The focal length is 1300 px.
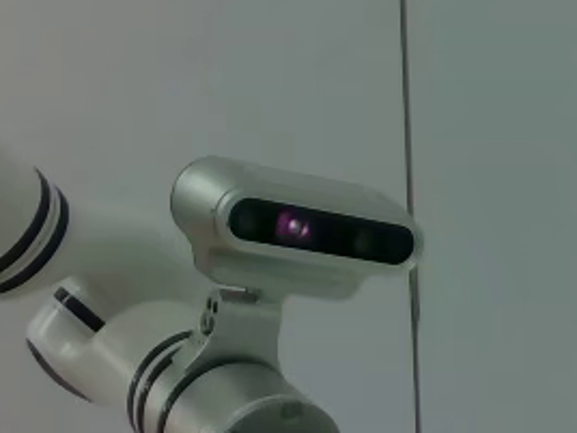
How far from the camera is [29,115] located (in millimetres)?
774

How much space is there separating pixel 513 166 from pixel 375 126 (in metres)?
0.09

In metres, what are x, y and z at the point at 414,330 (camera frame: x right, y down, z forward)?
(0.079, 0.072, 0.815)

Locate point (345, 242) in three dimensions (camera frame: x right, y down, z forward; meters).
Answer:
(0.022, 0.010, 0.518)

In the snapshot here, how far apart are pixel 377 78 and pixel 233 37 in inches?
3.48

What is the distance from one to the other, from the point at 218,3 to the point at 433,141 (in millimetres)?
151

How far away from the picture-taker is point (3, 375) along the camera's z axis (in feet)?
2.59

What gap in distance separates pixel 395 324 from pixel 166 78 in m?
0.20

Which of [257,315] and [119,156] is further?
[119,156]

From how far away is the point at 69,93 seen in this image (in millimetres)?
774

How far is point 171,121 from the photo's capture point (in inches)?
30.77

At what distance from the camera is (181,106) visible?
781 mm

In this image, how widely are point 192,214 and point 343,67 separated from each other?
1.007 ft

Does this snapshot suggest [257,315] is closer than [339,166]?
Yes

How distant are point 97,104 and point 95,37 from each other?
0.124ft

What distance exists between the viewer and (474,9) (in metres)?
0.79

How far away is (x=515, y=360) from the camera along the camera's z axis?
82.4 cm

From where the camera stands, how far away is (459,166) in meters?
0.80

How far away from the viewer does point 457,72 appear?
2.610ft

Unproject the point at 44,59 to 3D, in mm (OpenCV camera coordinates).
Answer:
(-137, -89, 771)
